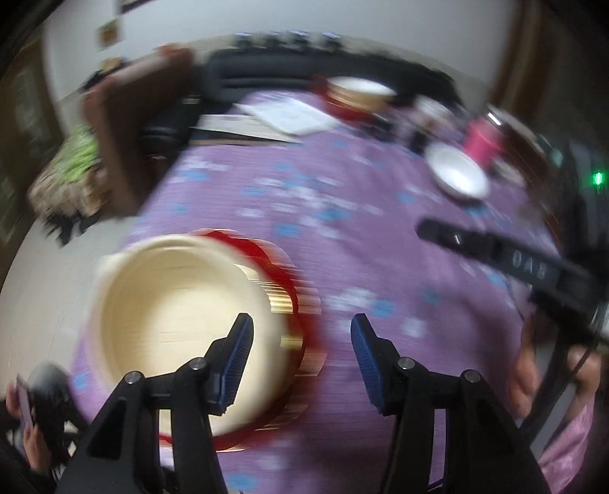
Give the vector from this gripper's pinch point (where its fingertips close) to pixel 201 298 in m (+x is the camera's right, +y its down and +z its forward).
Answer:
(-0.076, -0.004, 0.034)

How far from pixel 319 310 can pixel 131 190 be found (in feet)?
4.416

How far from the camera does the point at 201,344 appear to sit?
157mm

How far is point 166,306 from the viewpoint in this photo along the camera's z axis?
15.8 centimetres

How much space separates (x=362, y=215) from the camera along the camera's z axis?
0.304 metres

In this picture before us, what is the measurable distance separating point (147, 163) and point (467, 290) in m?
1.489

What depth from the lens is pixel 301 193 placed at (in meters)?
0.319

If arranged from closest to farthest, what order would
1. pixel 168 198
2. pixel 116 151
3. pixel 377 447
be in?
pixel 377 447 < pixel 168 198 < pixel 116 151

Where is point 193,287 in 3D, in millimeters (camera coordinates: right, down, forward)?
(-82, 22, 164)

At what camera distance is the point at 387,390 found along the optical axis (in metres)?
0.065

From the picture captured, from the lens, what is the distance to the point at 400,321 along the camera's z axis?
0.726ft

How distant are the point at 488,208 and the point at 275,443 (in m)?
0.514

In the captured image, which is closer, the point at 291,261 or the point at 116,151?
the point at 291,261

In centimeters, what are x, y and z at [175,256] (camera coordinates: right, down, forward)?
(-9.1, -0.1, 15.1)

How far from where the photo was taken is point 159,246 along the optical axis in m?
0.145

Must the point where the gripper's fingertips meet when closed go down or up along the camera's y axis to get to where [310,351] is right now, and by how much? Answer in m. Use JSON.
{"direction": "down", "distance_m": 0.048}

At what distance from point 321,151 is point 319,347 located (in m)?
0.336

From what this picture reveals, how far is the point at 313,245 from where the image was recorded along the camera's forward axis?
0.268 m

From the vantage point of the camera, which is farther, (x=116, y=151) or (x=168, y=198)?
(x=116, y=151)

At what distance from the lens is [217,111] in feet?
3.960

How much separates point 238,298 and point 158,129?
1232mm

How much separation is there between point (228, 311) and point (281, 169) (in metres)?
0.260

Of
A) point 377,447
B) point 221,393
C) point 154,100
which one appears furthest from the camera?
point 154,100

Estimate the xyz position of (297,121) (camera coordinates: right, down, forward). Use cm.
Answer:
(-0.9, -29.8, 45.3)

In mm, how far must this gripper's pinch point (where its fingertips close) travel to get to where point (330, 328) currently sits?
92

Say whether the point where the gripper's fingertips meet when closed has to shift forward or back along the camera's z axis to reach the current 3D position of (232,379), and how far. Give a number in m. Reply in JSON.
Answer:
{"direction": "back", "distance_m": 0.053}

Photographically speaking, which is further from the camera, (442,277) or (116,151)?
(116,151)
